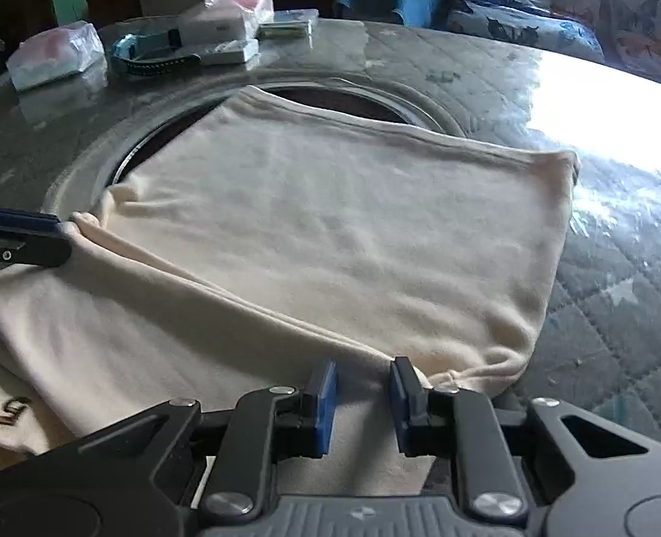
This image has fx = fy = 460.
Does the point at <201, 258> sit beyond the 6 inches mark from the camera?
yes
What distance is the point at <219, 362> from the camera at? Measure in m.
0.186 meters
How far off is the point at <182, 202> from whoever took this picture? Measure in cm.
28.6 centimeters
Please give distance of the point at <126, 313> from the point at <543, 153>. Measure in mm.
273 millimeters
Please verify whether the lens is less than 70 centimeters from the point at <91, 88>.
yes
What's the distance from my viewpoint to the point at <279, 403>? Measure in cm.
9.3 centimeters
